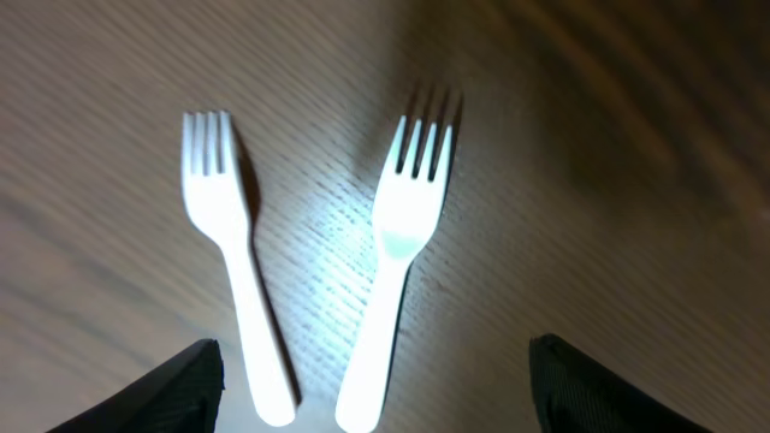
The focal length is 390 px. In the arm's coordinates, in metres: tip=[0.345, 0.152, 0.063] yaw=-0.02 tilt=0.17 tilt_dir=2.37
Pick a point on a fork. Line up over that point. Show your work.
Fork: pixel (212, 187)
Spot straight below the gripper: (407, 245)
Error right in the picture ~ -0.076 m
Error up in the picture ~ 0.022 m
Picture right, in the arm's axes = (cos(yaw), sin(yaw)) = (cos(-0.02), sin(-0.02)) = (1.000, -0.020)
Picture up, in the arm's axes = (-sin(yaw), cos(yaw)) = (0.020, 1.000)
Move = error right * picture right + error up * picture up = -0.076 * (1.000, -0.020) + 0.022 * (0.020, 1.000) = (-0.076, 0.024) m
New position = tip + move = (0.345, 0.152) + (-0.076, 0.024) = (0.269, 0.176) m
Length of the move = sqrt((-0.076)**2 + 0.024**2) = 0.080 m
Already lined up (within 0.02 m)? 0.080 >= 0.02, so no
